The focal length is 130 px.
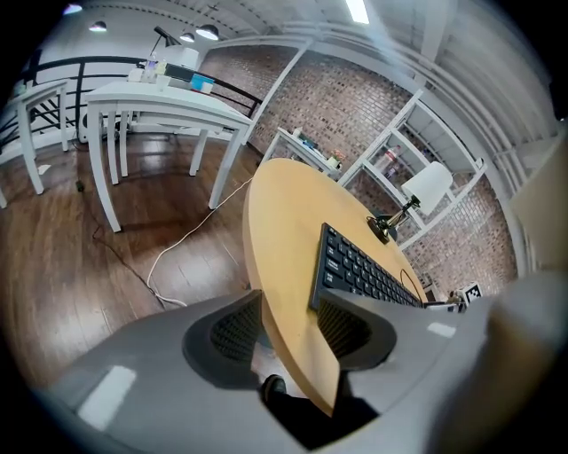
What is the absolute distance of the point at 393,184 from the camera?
149.8cm

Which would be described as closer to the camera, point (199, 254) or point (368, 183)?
point (199, 254)

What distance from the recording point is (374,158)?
5.080 feet

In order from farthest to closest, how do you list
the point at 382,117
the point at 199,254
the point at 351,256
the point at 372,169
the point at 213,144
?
the point at 213,144
the point at 382,117
the point at 372,169
the point at 199,254
the point at 351,256

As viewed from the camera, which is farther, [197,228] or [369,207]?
[369,207]

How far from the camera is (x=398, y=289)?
0.679 ft

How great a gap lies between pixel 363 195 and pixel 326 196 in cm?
169.8

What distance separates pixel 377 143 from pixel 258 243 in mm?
1468

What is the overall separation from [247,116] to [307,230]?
3077 millimetres

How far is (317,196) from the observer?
1.216 ft

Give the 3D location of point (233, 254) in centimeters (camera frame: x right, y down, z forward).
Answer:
(-36.6, 21.3, 88.7)

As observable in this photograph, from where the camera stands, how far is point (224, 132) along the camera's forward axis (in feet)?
7.341

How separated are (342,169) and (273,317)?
6.993ft

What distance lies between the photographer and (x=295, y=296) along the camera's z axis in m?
0.121

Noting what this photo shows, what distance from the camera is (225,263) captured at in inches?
32.04

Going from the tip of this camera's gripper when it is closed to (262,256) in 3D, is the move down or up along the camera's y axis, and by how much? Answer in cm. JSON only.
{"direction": "up", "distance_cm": 2.1}

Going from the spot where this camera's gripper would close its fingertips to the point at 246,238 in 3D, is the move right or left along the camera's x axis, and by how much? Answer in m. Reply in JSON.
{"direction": "left", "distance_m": 0.055}

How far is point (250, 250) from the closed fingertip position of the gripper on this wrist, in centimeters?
5.9

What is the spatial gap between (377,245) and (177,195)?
137.3cm

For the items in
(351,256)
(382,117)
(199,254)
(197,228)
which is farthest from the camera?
(382,117)

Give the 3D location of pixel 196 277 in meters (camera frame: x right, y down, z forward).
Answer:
(-0.516, 0.308, 0.656)

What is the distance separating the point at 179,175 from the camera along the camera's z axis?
106.8 centimetres

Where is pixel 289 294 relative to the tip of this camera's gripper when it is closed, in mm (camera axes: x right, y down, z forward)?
(-5, 14, 10)

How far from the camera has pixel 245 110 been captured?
2.155 m

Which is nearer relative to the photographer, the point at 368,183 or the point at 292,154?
the point at 368,183

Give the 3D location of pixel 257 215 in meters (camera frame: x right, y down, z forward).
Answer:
(-0.037, -0.011, 0.170)

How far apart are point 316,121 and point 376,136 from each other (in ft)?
3.156
